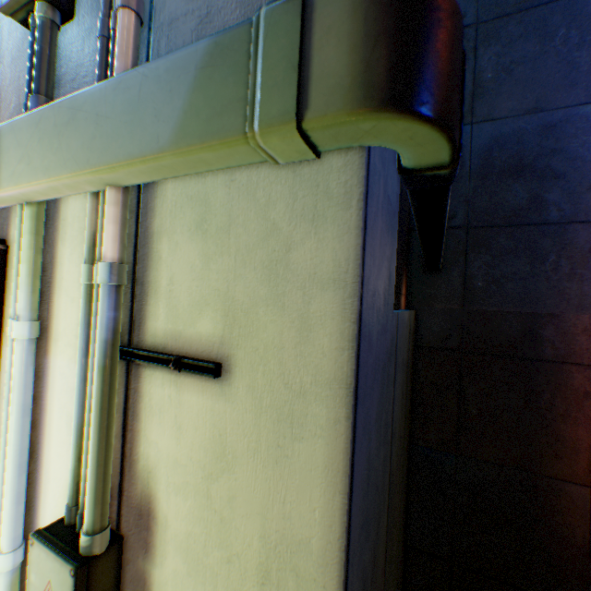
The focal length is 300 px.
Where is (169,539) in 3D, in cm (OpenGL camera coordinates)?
(-44, -86, -104)

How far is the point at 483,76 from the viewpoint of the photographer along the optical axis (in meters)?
2.91

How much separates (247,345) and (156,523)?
76 cm

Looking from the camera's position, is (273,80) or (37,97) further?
(37,97)

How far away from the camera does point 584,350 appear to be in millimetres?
2512

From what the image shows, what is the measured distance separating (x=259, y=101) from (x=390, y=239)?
80 cm

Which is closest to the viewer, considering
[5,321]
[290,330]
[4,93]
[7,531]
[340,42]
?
[340,42]

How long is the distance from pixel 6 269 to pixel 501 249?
3.72 metres

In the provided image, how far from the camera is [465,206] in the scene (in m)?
2.93

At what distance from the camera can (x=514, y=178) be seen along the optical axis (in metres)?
2.77

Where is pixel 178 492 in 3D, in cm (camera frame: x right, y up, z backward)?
(-41, -68, -103)

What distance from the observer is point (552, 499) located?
256 cm

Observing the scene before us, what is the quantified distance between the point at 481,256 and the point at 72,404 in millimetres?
3301

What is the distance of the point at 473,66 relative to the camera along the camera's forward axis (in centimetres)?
295

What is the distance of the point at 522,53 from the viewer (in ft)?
9.12

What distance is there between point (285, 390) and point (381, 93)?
29.8 inches

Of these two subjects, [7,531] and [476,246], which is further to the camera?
[476,246]

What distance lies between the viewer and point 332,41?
61 centimetres

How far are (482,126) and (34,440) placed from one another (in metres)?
4.15

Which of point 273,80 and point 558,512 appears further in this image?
point 558,512

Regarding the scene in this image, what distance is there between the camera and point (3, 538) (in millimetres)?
1308

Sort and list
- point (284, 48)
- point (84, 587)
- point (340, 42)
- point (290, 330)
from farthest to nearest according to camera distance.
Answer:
point (84, 587), point (290, 330), point (284, 48), point (340, 42)

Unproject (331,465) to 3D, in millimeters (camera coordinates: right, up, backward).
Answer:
(96, -461, -799)
